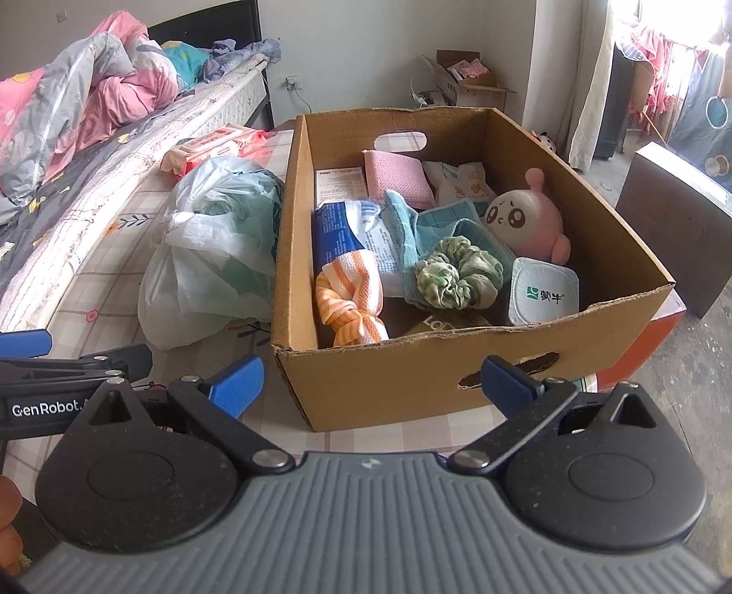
Q: The orange striped cloth located at column 352, row 297 or the pink cloth located at column 398, row 176: which one is nearer the camera?
A: orange striped cloth
Q: Need the farther of the cardboard box located at column 403, row 379 and the yogurt cup located at column 542, row 293 from the camera.
A: yogurt cup
Q: In this photo, does the green scrunchie located at column 458, row 274 lie less than 100 mm from the point the shot was taken from? (yes/no)
A: no
Q: Is the pink plush doll located at column 526, row 220 less than 100 mm away from where the picture was taken? (yes/no)
A: no
Q: How far into the scene is the spot at column 312, row 432, counting from the camera, in mm? Just the number.
A: 235
Q: Tell me: the spot at column 390, row 264 or the spot at column 433, row 551, which is nearer the camera?
A: spot at column 433, row 551
